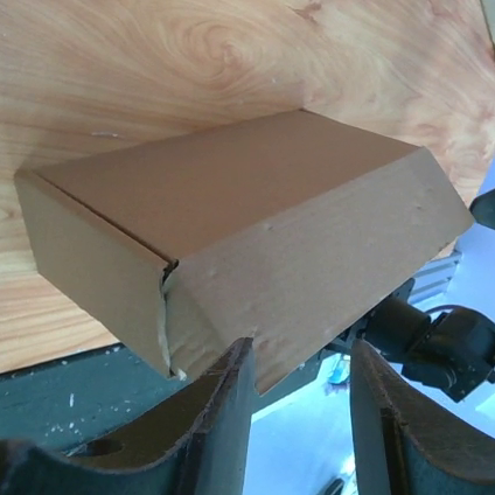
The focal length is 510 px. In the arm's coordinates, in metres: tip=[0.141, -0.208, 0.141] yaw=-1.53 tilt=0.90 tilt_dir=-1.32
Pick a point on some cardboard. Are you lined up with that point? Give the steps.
Cardboard: at (222, 234)
Going straight down, the gripper lands at: (224, 296)
Offset right in the picture ≈ 0.014 m
Offset up in the picture ≈ 0.009 m
Picture right, in the arm's axes = (cos(yaw), sin(yaw)) = (cos(-1.53), sin(-1.53)) = (0.041, -0.999)
Picture up, in the arm's axes = (-sin(yaw), cos(yaw)) = (0.999, 0.041)
Move = offset right * picture right + offset up * picture up = 0.014 * (0.041, -0.999) + 0.009 * (0.999, 0.041) = (0.010, -0.014) m
Target = tip + move = (0.141, -0.208) + (0.010, -0.014) = (0.151, -0.222) m
Length of the move = sqrt(0.010^2 + (-0.014)^2) = 0.017 m
Lined up (within 0.02 m)? 0.017 < 0.02, so yes
